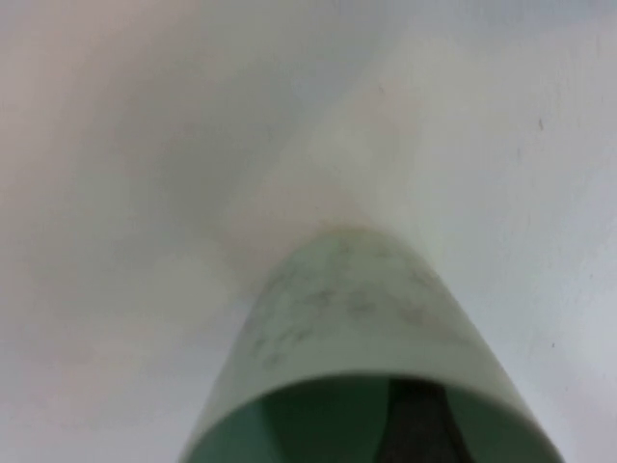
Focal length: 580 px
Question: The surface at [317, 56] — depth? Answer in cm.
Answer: Approx. 18.2 centimetres.

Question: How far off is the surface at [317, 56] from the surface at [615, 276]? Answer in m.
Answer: Approx. 0.127 metres.

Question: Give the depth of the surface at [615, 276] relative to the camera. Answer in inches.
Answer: Approx. 8.0 inches.

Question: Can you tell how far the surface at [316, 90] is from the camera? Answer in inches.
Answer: Approx. 7.3 inches.

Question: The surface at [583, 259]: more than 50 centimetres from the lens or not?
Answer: No.

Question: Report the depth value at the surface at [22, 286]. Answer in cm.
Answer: Approx. 22.9 centimetres.

